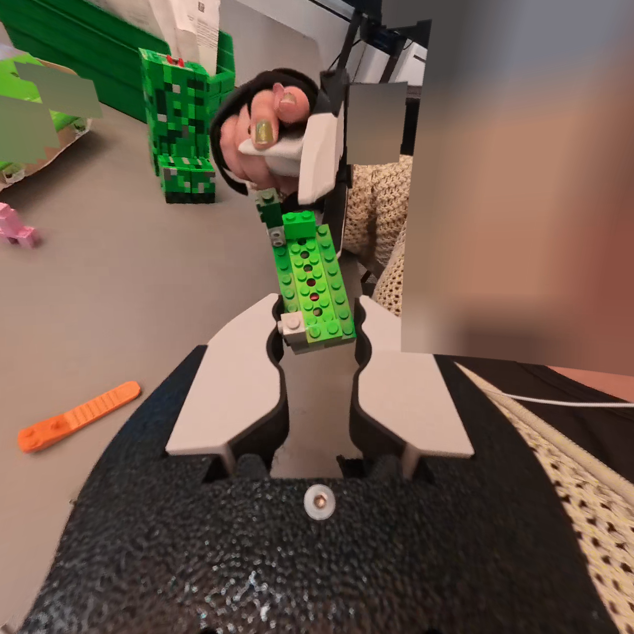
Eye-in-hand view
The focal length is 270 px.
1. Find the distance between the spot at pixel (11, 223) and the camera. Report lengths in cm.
25.2cm
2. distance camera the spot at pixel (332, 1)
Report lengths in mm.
2823mm
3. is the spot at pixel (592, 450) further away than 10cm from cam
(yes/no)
yes
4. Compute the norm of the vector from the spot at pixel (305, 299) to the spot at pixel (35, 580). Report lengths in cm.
22.9cm
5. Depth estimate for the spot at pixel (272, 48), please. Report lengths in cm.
98.2cm
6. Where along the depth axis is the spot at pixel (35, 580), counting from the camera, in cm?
15.6cm
